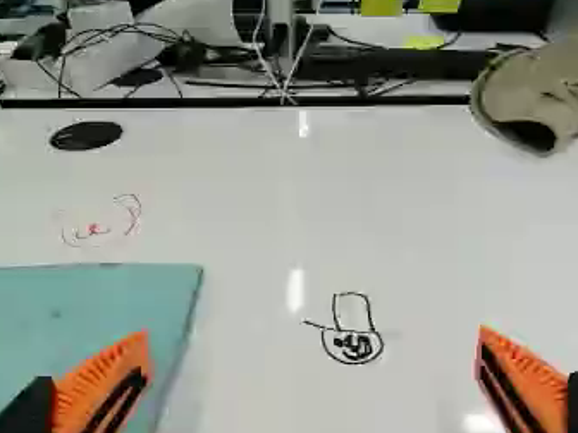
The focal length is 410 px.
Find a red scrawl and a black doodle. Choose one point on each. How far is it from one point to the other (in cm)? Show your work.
Red scrawl: at (104, 222), depth ≈ 39.2 cm
Black doodle: at (351, 327), depth ≈ 30.0 cm
Offset across the image ≈ 24.3 cm
Depth offset = 39.2 - 30.0 = 9.2 cm
Total distance = √(offset across the image² + depth offset²) = √(24.3² + 9.2²) = 26.0 cm
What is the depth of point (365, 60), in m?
0.672
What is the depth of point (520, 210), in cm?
41.6
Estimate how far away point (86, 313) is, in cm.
29.3
